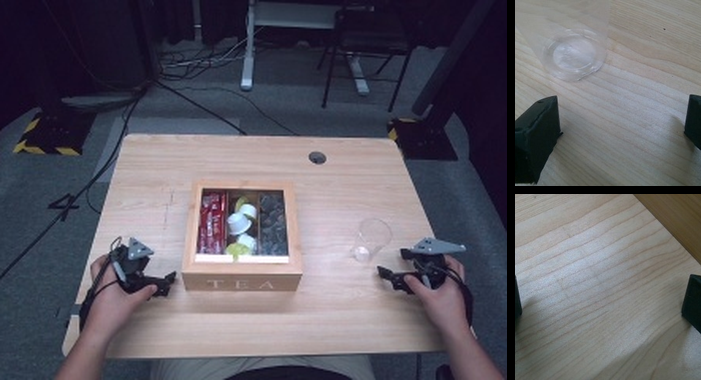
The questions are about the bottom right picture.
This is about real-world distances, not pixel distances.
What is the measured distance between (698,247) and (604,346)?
0.081 metres

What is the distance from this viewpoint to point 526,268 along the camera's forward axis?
0.331ft

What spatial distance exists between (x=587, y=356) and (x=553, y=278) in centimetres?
4.9

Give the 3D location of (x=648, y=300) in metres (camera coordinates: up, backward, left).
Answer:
(-0.008, -0.101, -0.023)

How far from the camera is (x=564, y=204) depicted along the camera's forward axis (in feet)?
0.405

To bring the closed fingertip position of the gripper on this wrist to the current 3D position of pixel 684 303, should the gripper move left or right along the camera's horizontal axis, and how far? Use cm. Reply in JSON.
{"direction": "right", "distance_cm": 4.7}

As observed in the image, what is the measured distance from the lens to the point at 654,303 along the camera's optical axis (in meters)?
0.101

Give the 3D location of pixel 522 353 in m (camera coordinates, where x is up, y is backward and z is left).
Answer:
(-0.034, -0.082, 0.044)

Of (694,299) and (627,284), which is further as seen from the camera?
(627,284)

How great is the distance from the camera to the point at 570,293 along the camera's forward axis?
9.8 cm

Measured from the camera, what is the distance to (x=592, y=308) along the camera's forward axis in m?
0.096

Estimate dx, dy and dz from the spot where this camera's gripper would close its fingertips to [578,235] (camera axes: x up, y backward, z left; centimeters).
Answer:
(3.1, -0.6, 1.3)

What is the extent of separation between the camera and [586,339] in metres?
0.089

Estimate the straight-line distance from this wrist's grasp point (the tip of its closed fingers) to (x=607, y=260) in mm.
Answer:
14

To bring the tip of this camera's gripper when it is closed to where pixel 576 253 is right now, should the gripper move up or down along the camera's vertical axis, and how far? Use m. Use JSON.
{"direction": "up", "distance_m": 0.017}

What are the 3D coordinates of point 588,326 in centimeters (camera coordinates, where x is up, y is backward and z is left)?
(-2.2, -9.2, 1.1)

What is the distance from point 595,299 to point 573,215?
0.066 m

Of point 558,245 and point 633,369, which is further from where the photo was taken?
point 558,245

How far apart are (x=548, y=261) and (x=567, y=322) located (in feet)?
0.134

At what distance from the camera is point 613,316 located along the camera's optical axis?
95 mm

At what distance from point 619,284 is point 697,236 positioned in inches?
2.13

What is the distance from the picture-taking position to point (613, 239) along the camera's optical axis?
0.379ft

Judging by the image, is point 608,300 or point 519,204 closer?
point 608,300

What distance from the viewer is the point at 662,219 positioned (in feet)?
0.397
